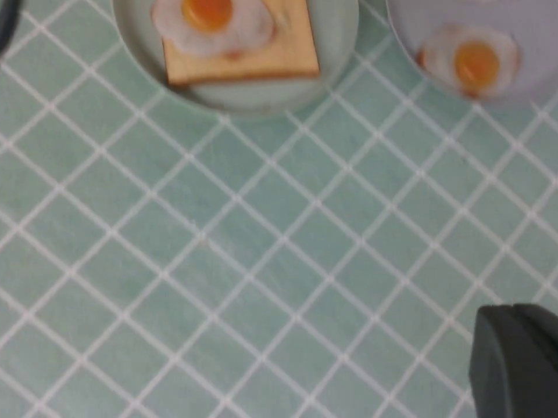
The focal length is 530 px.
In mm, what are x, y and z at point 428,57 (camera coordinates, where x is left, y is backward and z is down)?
(-125, -441, -128)

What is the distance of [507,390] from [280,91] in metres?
0.362

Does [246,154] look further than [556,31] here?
No

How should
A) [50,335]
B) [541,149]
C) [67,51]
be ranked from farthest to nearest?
[541,149] > [67,51] > [50,335]

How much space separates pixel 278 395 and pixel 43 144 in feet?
0.824

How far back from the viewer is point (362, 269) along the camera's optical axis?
1.360 ft

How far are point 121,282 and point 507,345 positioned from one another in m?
0.333

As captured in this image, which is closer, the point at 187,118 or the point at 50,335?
the point at 50,335

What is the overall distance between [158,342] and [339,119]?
22.3 cm

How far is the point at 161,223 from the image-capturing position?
15.60 inches

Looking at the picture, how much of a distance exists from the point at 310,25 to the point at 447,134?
5.77 inches

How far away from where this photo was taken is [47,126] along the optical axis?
0.395 metres

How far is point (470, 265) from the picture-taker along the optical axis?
0.429m

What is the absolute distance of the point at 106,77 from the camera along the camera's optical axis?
0.408 meters

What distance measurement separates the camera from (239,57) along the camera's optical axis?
40.2 cm

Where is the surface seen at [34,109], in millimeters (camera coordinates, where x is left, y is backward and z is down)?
(178, -396, -73)

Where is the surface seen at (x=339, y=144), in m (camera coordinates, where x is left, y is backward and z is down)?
(-0.049, -0.429, -0.053)

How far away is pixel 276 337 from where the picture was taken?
1.298 ft

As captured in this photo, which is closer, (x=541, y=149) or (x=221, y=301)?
(x=221, y=301)

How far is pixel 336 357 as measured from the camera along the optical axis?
400 millimetres

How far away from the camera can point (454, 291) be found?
423mm

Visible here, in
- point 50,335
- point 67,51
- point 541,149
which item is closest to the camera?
point 50,335

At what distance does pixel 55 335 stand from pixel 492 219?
35.1cm
